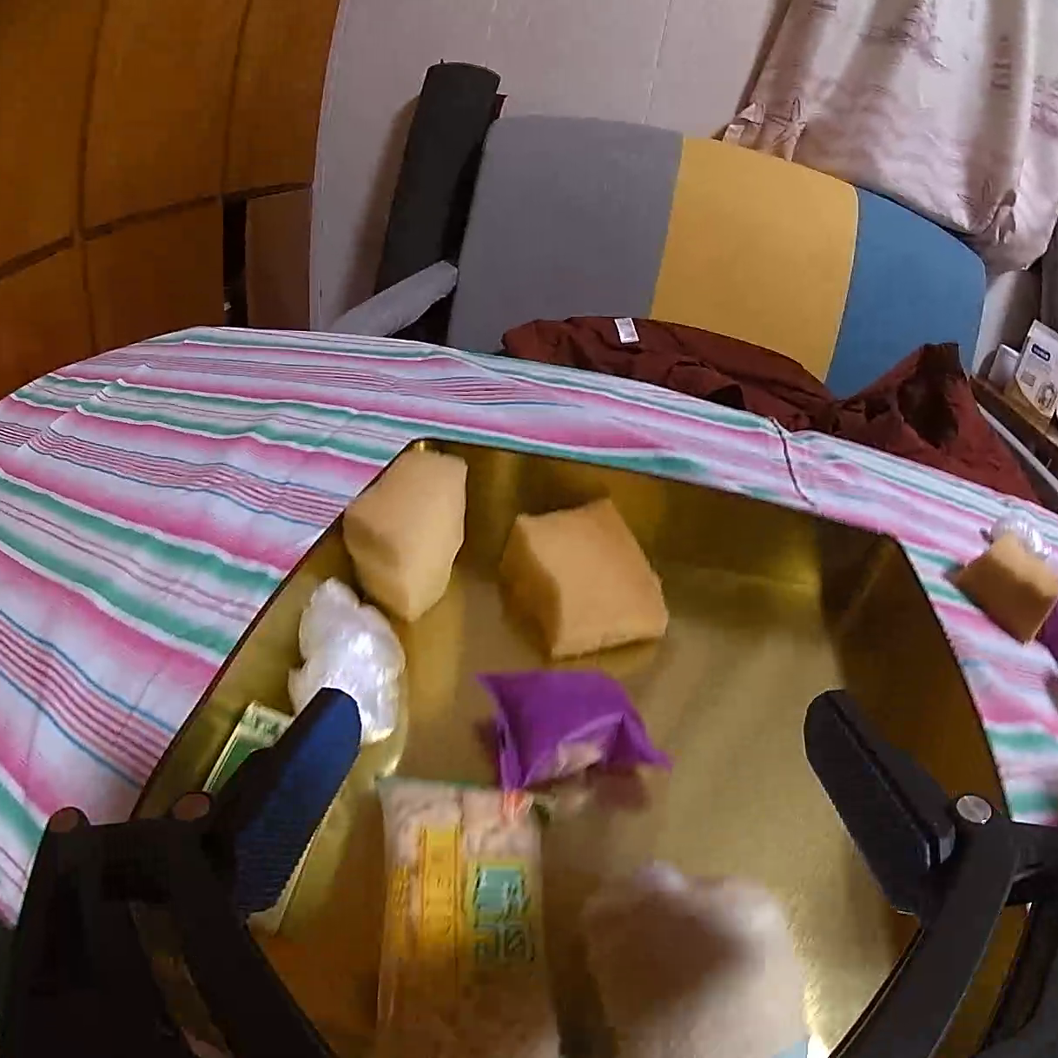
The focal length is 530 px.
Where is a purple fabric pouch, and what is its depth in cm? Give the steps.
Location: (563, 723)
Edge pixels: (494, 732), (636, 712)
Span in pixels = sqrt((636 - 494)^2 + (732 - 712)^2) = 143 px
Physical span: about 4.9 cm
Depth = focal length * physical span / span in pixels = 530 * 4.9 / 143 = 18.2 cm
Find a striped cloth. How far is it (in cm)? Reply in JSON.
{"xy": [210, 425], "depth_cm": 34.2}
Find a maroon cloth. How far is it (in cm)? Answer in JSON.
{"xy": [920, 413], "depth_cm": 81.8}
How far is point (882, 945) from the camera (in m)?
0.133
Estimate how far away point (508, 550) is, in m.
0.253
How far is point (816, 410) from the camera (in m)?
0.902
